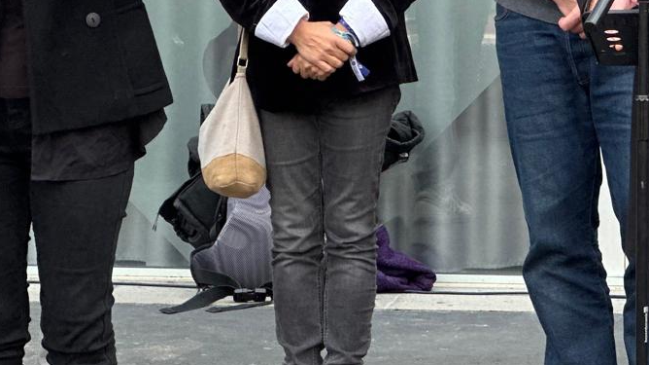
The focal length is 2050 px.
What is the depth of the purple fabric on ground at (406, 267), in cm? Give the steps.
Opposite edges: (381, 224), (381, 293)
True span ≈ 25.3 cm
Span in pixels = 293 - 224 = 69 px
Distance = focal length × true span / span in pixels = 2050 × 25.3 / 69 = 751.7 cm
